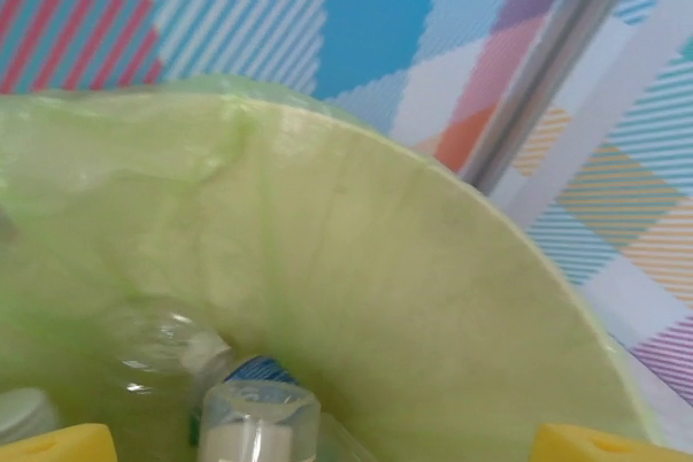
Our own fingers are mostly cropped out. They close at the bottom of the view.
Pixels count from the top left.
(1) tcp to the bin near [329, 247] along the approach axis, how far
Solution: I'd say 13.8 centimeters.
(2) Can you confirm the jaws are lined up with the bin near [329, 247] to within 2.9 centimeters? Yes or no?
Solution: Yes.
